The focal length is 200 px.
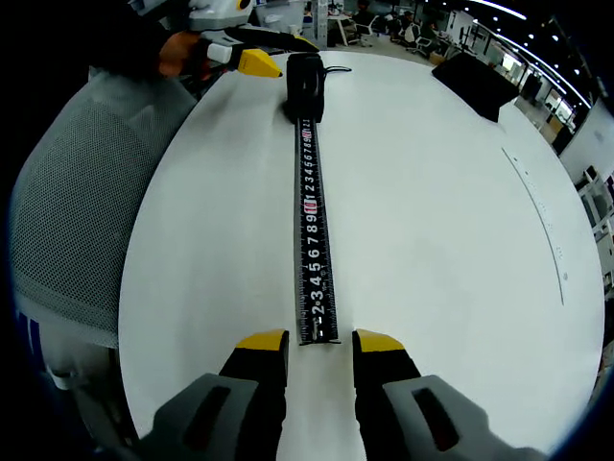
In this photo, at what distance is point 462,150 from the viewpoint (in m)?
0.214

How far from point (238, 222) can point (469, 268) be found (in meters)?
0.213

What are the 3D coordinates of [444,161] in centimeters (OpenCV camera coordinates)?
(15.8, -9.0, 20.1)

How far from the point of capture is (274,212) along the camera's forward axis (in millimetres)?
171

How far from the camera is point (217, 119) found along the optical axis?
0.813ft

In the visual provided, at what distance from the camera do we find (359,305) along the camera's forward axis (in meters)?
0.138

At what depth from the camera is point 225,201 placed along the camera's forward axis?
7.01 inches

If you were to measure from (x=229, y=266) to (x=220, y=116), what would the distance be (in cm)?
24.4

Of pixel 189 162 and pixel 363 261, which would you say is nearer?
pixel 363 261

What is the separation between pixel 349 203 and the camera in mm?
174

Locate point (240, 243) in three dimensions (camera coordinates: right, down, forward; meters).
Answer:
(-0.061, 0.006, 0.160)

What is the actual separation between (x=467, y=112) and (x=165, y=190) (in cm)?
54.3

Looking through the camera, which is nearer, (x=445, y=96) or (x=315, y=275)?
(x=315, y=275)

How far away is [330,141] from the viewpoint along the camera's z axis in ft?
0.690

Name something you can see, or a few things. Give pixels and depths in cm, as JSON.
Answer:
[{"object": "blade", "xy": [312, 212], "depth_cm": 16.0}]

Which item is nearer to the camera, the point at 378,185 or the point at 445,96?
the point at 378,185

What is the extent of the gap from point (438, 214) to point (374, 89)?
0.851 feet

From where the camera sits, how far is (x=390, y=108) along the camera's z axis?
0.819 ft
